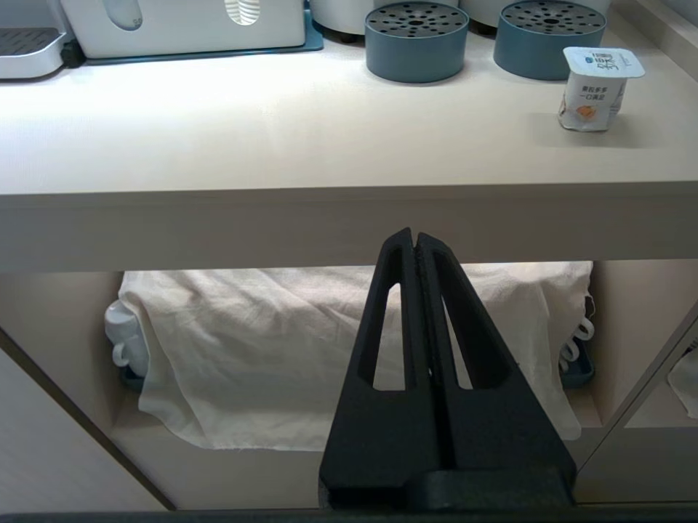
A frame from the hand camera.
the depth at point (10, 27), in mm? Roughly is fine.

The estimated depth of point (10, 27) from the camera is 631 mm.

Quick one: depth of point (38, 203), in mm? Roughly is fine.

The estimated depth of point (38, 203) from the camera is 420 mm.

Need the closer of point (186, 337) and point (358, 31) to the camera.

Between point (358, 31) and point (186, 337), the nearer to the camera turns out to be point (358, 31).

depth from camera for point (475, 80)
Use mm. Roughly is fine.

From where the picture was taken, point (475, 80) is about 540 mm away.

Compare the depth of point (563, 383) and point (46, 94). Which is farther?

Of point (563, 383) and point (46, 94), the one sitting further away is point (563, 383).

